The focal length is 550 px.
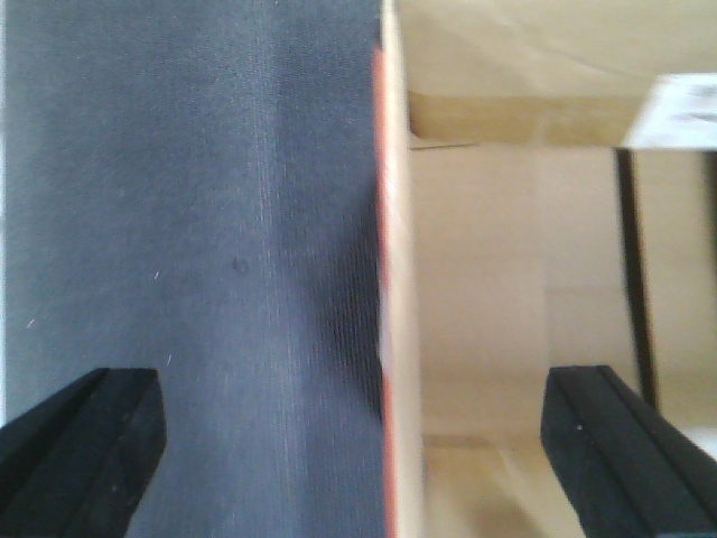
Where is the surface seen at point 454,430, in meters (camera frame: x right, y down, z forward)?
(0.058, 0.099, 0.295)

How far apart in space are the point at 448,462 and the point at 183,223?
0.637 ft

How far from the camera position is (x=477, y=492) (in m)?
0.268

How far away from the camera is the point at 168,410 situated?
12.15 inches

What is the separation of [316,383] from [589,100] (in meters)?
0.200

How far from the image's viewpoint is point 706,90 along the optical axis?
0.243 meters

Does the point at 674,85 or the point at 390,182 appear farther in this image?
the point at 674,85

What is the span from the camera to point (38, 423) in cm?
8.7

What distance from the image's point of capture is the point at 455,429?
0.969 feet

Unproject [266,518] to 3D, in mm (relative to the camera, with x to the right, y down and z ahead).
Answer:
(-42, 147, 299)

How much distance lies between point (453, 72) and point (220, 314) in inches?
7.00

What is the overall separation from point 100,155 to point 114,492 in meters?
0.275

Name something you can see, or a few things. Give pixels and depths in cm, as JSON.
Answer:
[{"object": "grey carpeted worktop", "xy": [192, 224], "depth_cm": 31.8}, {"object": "carton wall", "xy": [398, 281], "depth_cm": 15.3}, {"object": "white label", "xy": [678, 112], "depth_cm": 26.4}]

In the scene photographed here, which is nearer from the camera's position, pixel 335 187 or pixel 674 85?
pixel 674 85

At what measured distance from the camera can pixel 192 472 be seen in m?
0.305

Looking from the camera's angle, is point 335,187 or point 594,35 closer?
point 594,35

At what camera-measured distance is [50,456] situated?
83 millimetres

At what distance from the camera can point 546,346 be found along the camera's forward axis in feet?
0.979
